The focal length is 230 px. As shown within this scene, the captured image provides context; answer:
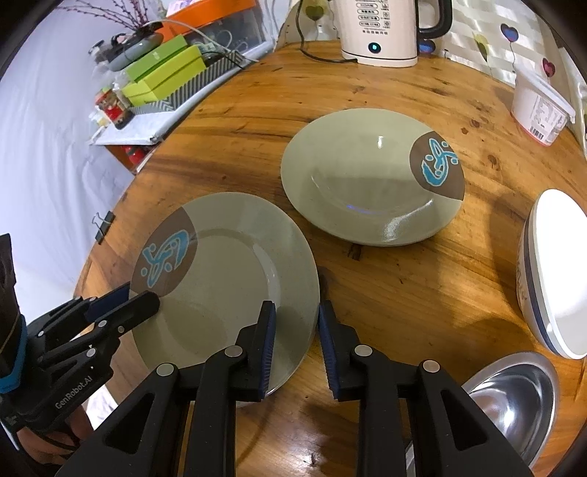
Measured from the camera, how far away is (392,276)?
140 mm

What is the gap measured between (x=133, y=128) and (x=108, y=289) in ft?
1.472

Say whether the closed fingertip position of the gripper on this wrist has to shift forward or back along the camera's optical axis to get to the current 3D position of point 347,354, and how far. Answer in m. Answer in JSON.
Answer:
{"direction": "back", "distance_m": 0.051}

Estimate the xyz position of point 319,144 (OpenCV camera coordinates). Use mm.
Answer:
(24, -93, 185)

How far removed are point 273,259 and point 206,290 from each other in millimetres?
54

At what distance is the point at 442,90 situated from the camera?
8.32 inches

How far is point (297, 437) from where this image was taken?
11.0cm

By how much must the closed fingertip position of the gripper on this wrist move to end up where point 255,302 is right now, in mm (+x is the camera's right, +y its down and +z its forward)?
(-24, -3, 7)

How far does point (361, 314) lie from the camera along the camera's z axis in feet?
0.445

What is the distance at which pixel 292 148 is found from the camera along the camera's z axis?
0.183 metres

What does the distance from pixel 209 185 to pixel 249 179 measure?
0.047 m

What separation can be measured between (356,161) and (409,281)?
106 millimetres

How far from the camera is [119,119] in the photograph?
1.412 feet

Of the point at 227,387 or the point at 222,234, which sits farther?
the point at 222,234

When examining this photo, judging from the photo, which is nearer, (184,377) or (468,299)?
(184,377)

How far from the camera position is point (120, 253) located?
219mm

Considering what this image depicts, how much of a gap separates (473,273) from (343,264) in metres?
0.099

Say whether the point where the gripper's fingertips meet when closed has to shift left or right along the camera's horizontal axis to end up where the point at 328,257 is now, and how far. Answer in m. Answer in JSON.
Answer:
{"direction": "right", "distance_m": 0.024}

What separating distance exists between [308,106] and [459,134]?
0.597ft

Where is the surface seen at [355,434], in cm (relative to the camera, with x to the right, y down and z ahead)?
(4.0, 11.8, 10.3)

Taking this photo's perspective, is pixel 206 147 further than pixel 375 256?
Yes

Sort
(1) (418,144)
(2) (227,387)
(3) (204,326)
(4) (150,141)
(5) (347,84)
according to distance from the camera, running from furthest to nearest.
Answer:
(4) (150,141), (5) (347,84), (1) (418,144), (3) (204,326), (2) (227,387)

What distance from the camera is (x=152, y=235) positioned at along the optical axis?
16.1 cm

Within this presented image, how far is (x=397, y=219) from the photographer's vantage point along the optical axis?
0.142 meters

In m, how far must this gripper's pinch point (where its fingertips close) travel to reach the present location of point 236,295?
0.040

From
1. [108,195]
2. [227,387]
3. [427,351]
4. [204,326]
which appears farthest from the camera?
[108,195]

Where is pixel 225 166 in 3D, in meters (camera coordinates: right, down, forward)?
(-0.072, -0.088, 0.223)
